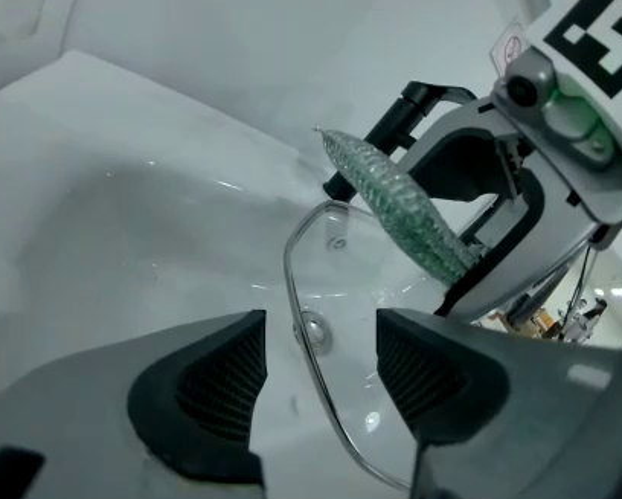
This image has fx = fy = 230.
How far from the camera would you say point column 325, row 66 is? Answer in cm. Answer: about 24.3 centimetres
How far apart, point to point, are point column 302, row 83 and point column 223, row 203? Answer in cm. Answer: about 19.8 centimetres
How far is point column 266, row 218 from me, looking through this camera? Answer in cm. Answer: about 23.6 centimetres
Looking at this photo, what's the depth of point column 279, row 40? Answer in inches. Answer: about 8.1 inches
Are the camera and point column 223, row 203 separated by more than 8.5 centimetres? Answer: yes
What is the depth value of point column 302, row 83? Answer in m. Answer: about 0.254 metres
